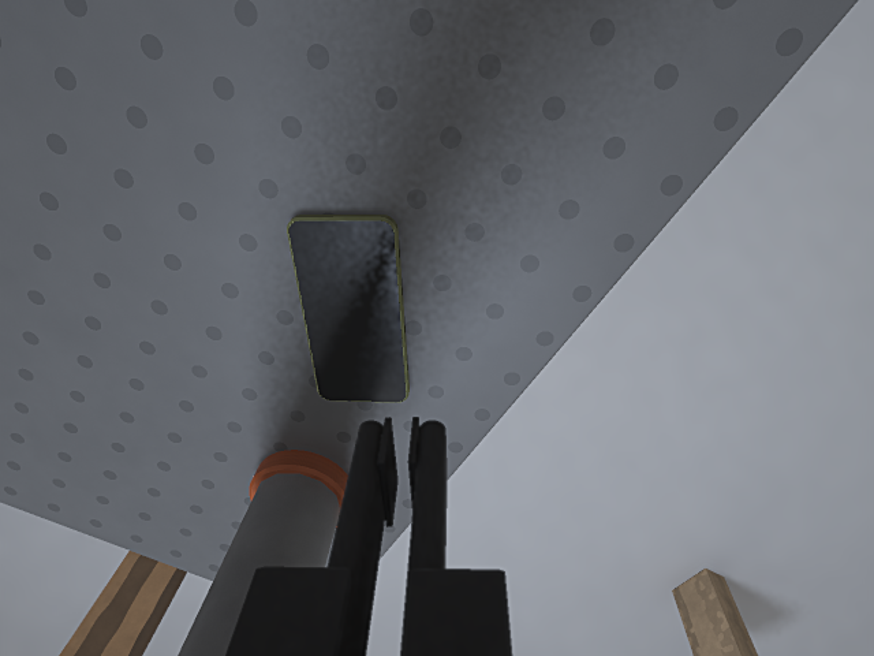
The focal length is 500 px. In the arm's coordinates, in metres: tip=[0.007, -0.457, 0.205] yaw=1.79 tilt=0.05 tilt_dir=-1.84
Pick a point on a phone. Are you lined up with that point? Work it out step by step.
Phone: at (353, 305)
Spot straight below the gripper: (450, 199)
Gap right in the image ≈ -0.068 m
Gap up in the image ≈ -0.071 m
Image right, in the arm's axes = (cos(yaw), sin(yaw)) = (cos(1.79), sin(1.79)) = (-0.217, 0.976)
Image up, in the arm's axes = (-sin(yaw), cos(yaw)) = (-0.976, -0.217)
Move = gap right * image right + gap up * image up = -0.068 * (-0.217, 0.976) + (-0.071) * (-0.976, -0.217) = (0.084, -0.051) m
Target = tip + move = (0.007, -0.457) + (0.084, -0.051) = (0.091, -0.508) m
Length of the move = sqrt(0.084^2 + (-0.051)^2) = 0.098 m
Lined up (within 0.02 m)? 0.098 >= 0.02, so no
